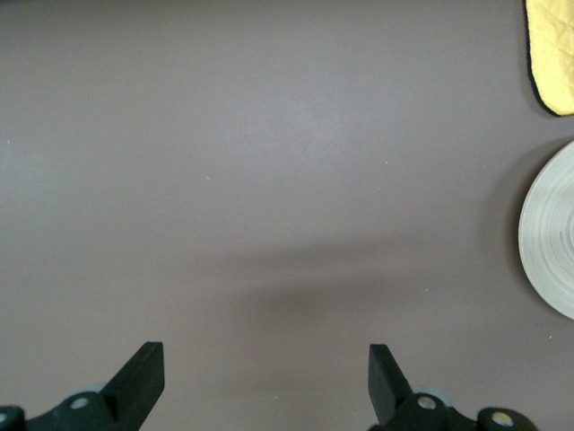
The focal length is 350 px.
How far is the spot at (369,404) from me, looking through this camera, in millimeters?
Roughly 580mm

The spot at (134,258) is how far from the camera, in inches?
Roughly 22.8in

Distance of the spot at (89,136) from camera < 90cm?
Yep

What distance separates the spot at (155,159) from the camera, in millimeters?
Roughly 556mm

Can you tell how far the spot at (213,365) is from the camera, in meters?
Roughly 0.591m

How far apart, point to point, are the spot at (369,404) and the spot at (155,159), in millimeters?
Roughly 536mm

